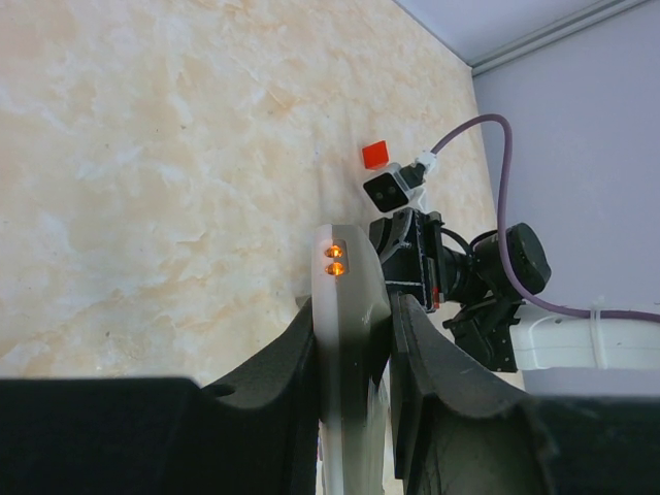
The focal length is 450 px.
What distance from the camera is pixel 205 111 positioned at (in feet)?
1.227

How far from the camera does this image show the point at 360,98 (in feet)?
1.817

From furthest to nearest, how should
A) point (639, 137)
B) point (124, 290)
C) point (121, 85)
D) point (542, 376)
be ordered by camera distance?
point (542, 376), point (639, 137), point (121, 85), point (124, 290)

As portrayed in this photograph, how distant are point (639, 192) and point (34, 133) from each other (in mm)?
836

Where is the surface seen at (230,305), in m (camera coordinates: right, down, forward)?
(-0.077, 0.046, 0.357)

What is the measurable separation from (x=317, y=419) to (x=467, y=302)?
0.386 metres

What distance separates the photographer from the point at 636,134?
2.387ft

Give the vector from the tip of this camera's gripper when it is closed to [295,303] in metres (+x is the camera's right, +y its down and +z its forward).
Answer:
(-0.042, 0.032, 0.259)

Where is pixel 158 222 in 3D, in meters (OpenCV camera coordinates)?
(-0.121, -0.018, 0.325)

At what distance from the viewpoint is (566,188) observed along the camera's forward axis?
31.59 inches

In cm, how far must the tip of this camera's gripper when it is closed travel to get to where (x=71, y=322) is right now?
20.7

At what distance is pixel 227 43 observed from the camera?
40.5 cm

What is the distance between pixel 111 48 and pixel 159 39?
0.139 feet

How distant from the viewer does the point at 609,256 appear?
75.0 cm

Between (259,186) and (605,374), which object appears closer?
(259,186)

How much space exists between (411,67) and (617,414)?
0.718 m

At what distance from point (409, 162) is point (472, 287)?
9.17 inches

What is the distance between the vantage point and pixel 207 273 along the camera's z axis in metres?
0.348

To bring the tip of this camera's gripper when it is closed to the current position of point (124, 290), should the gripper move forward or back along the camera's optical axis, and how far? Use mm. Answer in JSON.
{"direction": "forward", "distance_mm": 151}

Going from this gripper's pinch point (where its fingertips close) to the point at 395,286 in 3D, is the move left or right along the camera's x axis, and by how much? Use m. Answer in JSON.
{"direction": "right", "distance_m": 0.048}

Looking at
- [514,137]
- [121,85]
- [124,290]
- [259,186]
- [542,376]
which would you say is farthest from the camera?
[514,137]

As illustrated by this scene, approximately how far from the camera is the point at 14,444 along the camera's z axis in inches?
1.26

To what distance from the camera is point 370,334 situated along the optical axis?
0.116 meters

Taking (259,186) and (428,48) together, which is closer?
(259,186)

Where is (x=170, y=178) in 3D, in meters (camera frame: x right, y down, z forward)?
(-0.117, -0.051, 0.339)

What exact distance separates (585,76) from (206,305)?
806mm

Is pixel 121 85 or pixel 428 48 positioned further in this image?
pixel 428 48
